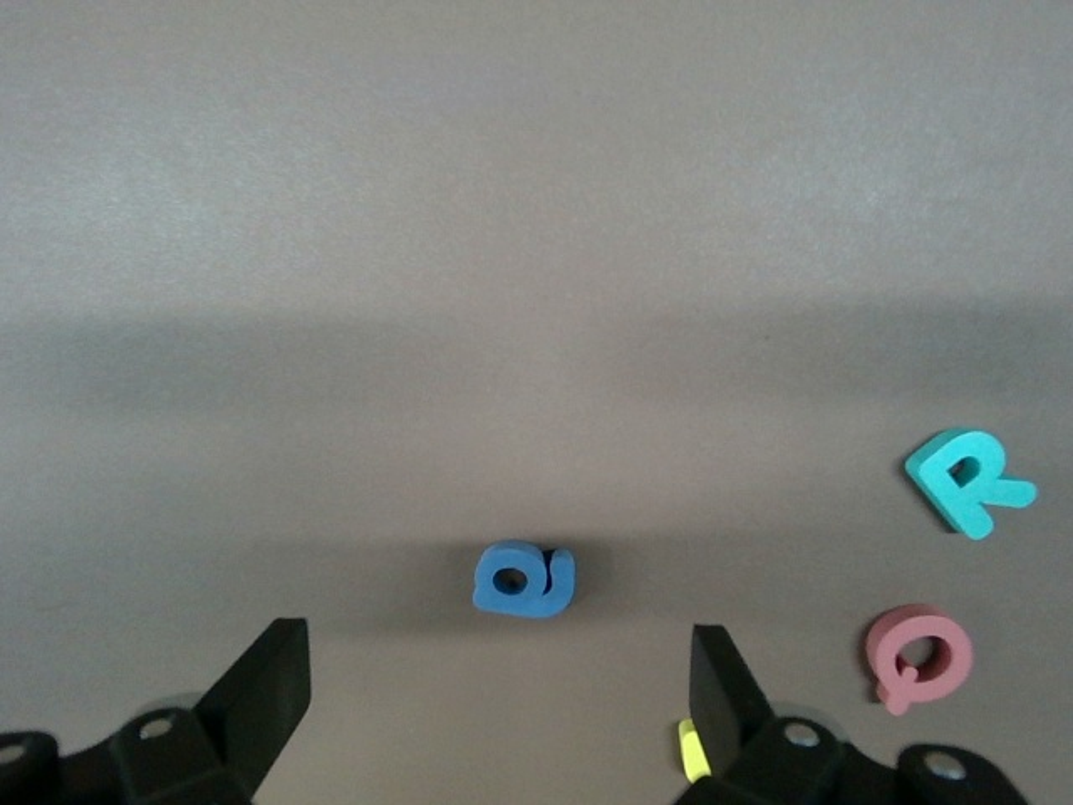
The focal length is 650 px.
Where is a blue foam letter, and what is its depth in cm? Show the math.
Pixel: (959, 465)
Opposite edges: (936, 506), (1003, 453)
Span in the image = √((1003 − 936)² + (506 − 453)²) = 85 px
Actual span ≈ 2.6 cm
Depth = focal length × actual span / span in the image = 650 × 2.6 / 85 = 19.9 cm
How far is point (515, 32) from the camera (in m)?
0.188
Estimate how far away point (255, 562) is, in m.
0.225
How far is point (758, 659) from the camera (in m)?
0.228
